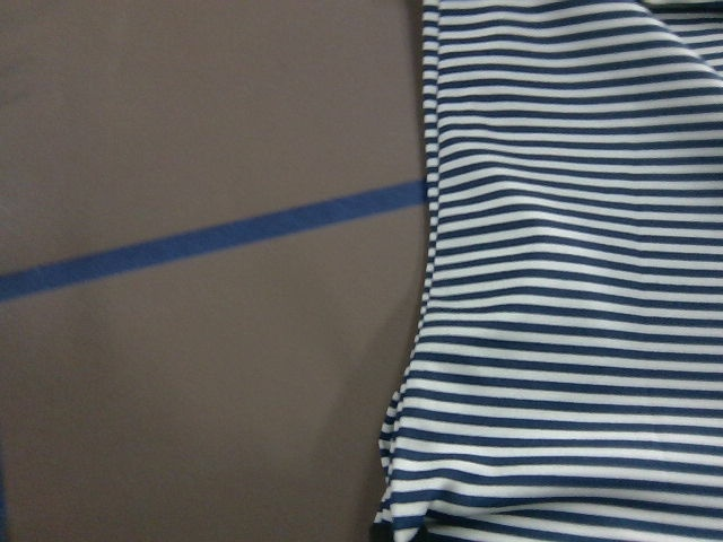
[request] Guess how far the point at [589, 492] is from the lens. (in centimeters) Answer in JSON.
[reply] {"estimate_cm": 18.3}
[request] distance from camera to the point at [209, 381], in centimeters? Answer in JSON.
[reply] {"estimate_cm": 19.2}
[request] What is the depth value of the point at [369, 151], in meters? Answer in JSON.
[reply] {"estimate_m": 0.215}
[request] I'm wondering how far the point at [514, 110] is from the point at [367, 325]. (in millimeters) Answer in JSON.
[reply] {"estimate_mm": 112}
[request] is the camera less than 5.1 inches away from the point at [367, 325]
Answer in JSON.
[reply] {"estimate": false}
